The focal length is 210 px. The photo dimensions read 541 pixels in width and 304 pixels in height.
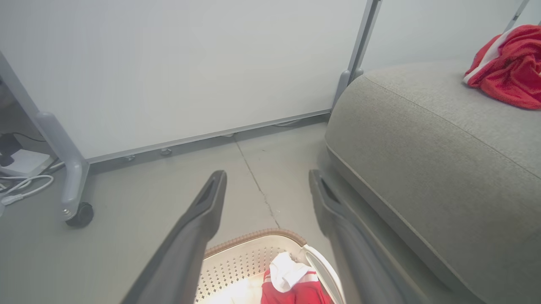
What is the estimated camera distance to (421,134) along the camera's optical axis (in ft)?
1.24

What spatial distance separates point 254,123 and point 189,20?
0.40m

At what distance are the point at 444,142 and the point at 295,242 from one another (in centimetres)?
31.2

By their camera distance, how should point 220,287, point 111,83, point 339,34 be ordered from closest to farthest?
point 220,287 < point 111,83 < point 339,34

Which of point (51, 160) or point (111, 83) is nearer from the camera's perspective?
point (111, 83)

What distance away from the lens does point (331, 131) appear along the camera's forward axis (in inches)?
24.16

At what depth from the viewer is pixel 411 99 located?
411 millimetres

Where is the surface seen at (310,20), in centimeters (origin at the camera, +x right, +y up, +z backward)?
(12.8, 38.5, -62.5)

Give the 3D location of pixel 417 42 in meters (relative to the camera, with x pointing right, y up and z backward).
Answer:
(0.656, 0.462, -0.887)

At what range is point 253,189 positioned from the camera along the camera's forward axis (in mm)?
629

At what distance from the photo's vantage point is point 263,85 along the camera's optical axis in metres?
0.70

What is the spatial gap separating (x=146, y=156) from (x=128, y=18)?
0.44 m

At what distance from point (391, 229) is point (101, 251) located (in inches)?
28.33

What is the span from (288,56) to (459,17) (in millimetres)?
880

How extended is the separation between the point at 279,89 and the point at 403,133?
0.44 meters

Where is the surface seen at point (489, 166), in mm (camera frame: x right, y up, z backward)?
(335, -31, -297)

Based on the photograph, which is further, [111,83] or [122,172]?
[122,172]

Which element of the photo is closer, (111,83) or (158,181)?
(111,83)

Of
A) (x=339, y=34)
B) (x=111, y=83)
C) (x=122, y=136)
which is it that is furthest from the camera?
(x=339, y=34)

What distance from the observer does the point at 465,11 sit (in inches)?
34.16

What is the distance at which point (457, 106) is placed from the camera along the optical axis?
363 millimetres

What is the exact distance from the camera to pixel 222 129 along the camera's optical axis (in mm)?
739

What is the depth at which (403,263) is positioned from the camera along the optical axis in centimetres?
47.4
